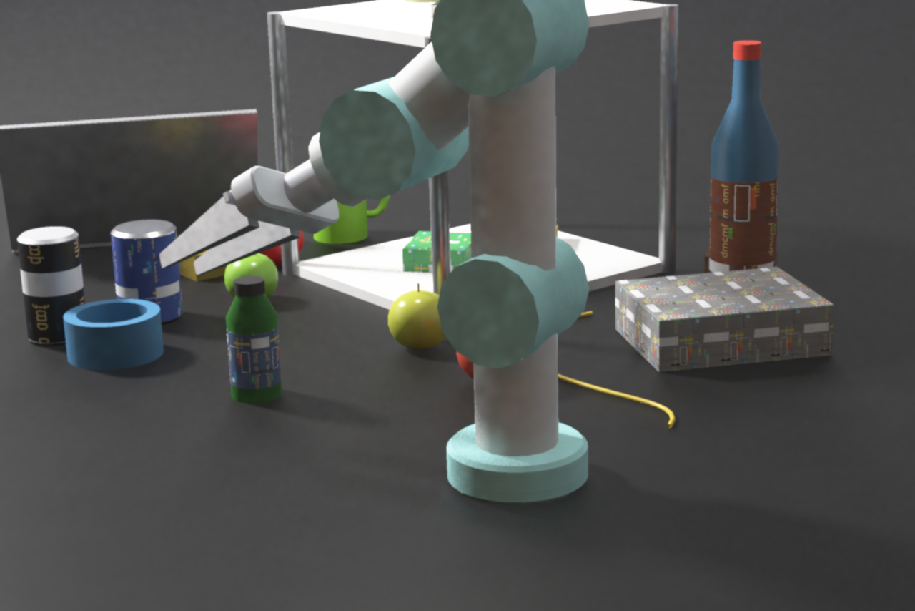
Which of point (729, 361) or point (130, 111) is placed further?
point (130, 111)

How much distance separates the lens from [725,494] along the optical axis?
1.432m

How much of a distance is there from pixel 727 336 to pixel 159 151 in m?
0.841

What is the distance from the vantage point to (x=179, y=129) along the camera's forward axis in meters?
2.177

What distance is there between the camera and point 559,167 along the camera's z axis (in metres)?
2.694

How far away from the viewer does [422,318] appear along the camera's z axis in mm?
1793

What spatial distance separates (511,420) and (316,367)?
40.7cm

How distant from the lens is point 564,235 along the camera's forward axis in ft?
7.317

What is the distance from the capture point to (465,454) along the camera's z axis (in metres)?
1.441

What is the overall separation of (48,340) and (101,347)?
4.56 inches

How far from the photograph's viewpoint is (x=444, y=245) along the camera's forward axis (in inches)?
73.10

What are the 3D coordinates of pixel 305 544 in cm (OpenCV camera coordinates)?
(-12.2, 19.3, 135.9)

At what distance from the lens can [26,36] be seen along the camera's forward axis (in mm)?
4412

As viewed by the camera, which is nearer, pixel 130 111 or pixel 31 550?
pixel 31 550

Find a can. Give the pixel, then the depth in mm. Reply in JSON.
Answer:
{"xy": [146, 265], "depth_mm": 1911}

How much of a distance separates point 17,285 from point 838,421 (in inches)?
41.84

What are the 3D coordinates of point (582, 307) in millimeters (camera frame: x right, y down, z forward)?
(107, 2, 1451)
